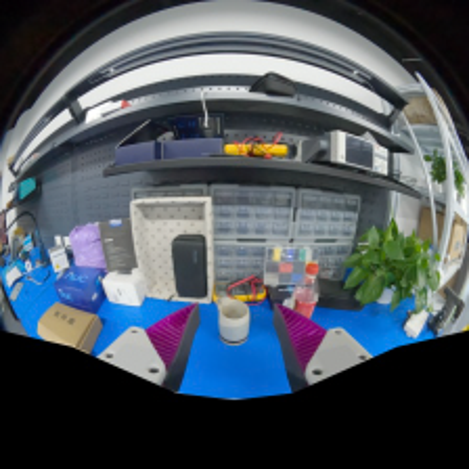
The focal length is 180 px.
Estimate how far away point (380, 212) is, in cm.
75.9
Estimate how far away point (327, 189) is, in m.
0.568
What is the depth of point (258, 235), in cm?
61.6
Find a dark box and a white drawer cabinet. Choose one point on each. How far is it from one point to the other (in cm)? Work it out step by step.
Dark box: pixel (191, 266), depth: about 54.5 cm
White drawer cabinet: pixel (252, 214), depth: about 59.2 cm
Gap across the image: about 25.0 cm
Depth gap = 59.2 - 54.5 = 4.7 cm
Straight-line distance = sqrt(gap across the image^2 + depth gap^2) = sqrt(25.0^2 + 4.7^2) = 25.4 cm
